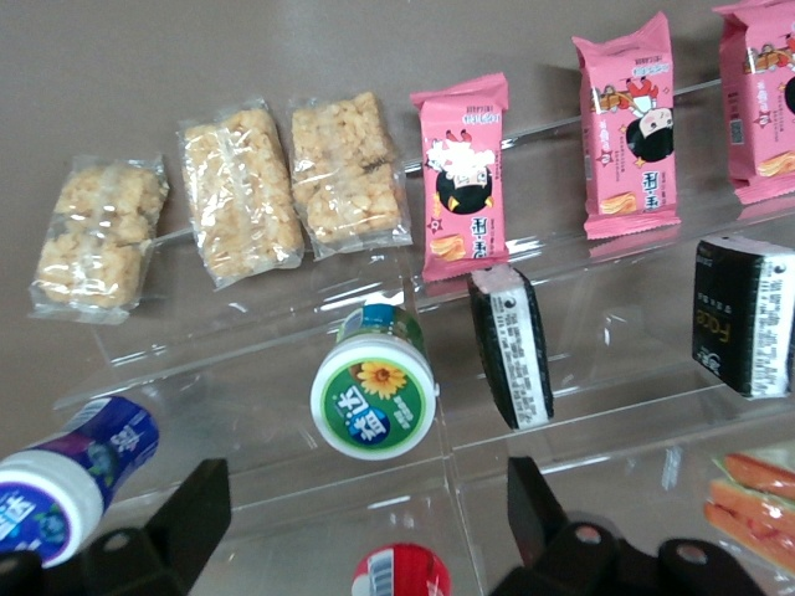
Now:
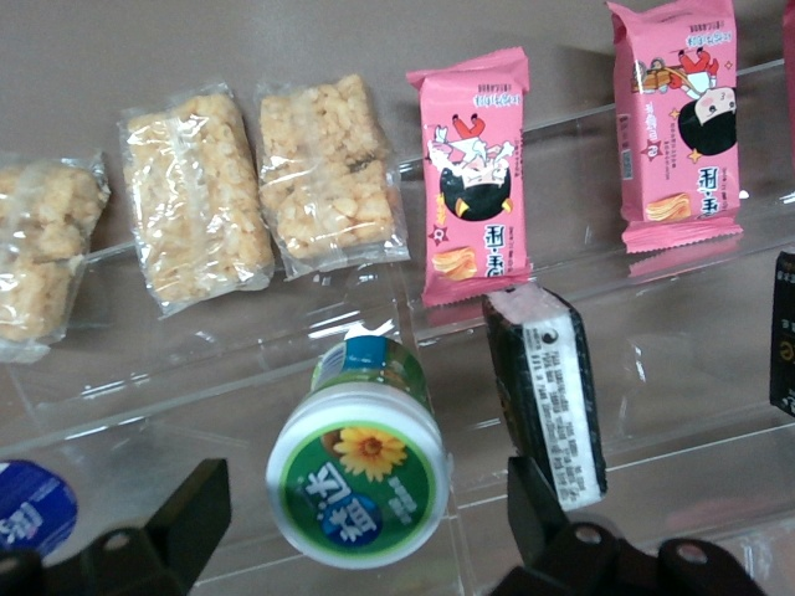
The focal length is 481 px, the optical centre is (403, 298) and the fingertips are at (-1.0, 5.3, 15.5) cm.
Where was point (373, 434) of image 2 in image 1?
[383, 366]
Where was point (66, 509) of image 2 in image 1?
[152, 433]
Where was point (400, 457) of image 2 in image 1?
[402, 382]
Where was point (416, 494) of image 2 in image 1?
[413, 408]
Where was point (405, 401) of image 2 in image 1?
[406, 346]
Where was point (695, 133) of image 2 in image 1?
[639, 144]
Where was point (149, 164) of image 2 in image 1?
[203, 166]
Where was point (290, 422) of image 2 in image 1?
[325, 361]
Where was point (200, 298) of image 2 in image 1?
[246, 274]
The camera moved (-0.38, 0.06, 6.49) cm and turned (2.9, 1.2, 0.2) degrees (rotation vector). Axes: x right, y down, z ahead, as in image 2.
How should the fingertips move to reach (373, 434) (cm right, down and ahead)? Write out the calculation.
In image 1: (383, 366)
Lens distortion: small
Without the rotation = (383, 366) rotated by (-2.9, -1.2, -0.2) degrees = (373, 391)
Shift in y = 391 − 434 = -43 px
Pixels from centre = 391 − 298 = 93 px
Depth = (focal length × move down − pixels from centre × move ahead) ÷ shift = (481 × 0.06 − 93 × 6.49) ÷ (-43) = (28.86 − 603.57) ÷ (-43) = -574.71 ÷ (-43) = 13.4 cm
Right of the camera = (x − centre x) × depth ÷ focal length = (373 − 403) × 13.4 ÷ 481 = -0.8 cm
Down from the camera = (y − centre y) × depth ÷ focal length = (434 − 298) × 13.4 ÷ 481 = 3.8 cm
From the fingertips = (right, down, depth) − fingertips = (-0.8, 3.8, 13.4) − (-1.0, 5.3, 15.5) = (0.2, -1.5, -2.1) cm
Between the fingers? maybe
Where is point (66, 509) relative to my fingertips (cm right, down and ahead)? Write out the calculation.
In image 1: (152, 433)
Lens distortion: small
Without the rotation = (152, 433) rotated by (-2.9, -1.2, -0.2) degrees = (135, 462)
Shift in x = 135 − 66 = 69 px
Pixels from centre = 135 − 403 = -268 px
Depth = (focal length × move right − pixels from centre × move ahead) ÷ shift = (481 × (-0.38) − (-268) × 6.49) ÷ 69 = (-182.78 − (-1739.32)) ÷ 69 = 1556.54 ÷ 69 = 22.6 cm
Right of the camera ≈ -16.0 cm
Down from the camera ≈ 10.1 cm
From the fingertips = (right, down, depth) − fingertips = (-16.0, 10.1, 22.6) − (-1.0, 5.3, 15.5) = (-15.0, 4.8, 7.1) cm
Between the fingers? no
